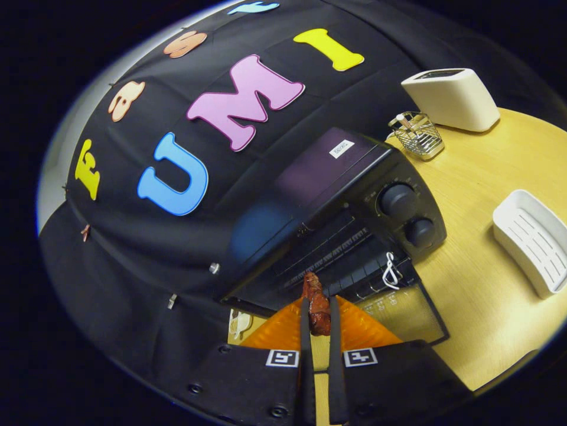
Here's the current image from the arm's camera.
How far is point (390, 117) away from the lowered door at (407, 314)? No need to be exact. approx 712 mm
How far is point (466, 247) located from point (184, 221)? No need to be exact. The distance is about 899 mm.
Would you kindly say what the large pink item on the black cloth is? It is a cut-out letter M.
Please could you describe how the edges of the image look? Dark, with a curved fisheye border.
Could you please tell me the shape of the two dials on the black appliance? Round.
